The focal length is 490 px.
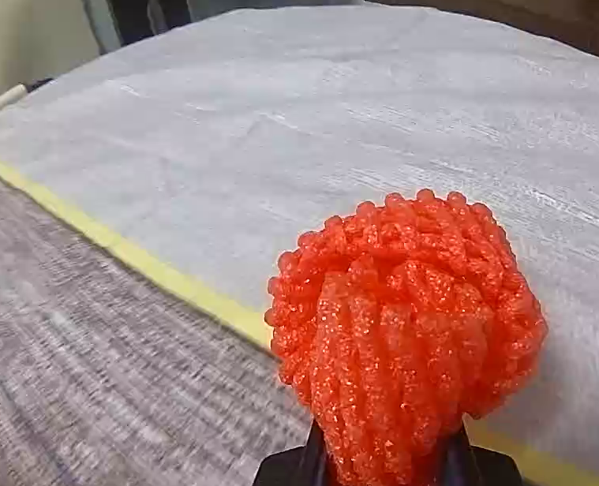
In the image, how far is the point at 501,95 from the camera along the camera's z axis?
0.267 m

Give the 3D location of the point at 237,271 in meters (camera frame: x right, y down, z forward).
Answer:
(-0.027, 0.012, 0.205)

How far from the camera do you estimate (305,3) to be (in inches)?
28.22

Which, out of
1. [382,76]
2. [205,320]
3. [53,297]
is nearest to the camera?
[205,320]

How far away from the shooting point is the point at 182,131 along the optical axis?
0.995 feet

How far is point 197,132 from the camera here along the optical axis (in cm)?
29.7

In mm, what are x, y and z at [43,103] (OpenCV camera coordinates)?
(-261, -143, 428)

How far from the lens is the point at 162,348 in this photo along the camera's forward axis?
185 millimetres

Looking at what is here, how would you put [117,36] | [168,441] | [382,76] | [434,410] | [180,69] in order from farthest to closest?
[117,36] → [180,69] → [382,76] → [168,441] → [434,410]

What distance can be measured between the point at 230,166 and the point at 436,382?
0.199 metres

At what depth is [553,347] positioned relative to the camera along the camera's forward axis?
0.148m

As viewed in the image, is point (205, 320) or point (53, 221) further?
point (53, 221)

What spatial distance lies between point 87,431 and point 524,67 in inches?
12.79

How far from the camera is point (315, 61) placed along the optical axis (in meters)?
0.340

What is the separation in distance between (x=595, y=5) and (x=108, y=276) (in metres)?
0.515

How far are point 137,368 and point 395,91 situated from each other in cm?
21.6

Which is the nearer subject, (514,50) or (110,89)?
(514,50)

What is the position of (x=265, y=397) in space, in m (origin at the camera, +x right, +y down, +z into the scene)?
(-0.013, 0.052, 0.160)

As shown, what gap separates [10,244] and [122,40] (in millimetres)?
734

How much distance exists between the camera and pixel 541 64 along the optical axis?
29.0cm

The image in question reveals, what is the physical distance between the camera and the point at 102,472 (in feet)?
0.494

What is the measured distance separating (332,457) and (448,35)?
340mm

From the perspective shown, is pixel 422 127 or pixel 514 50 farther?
pixel 514 50
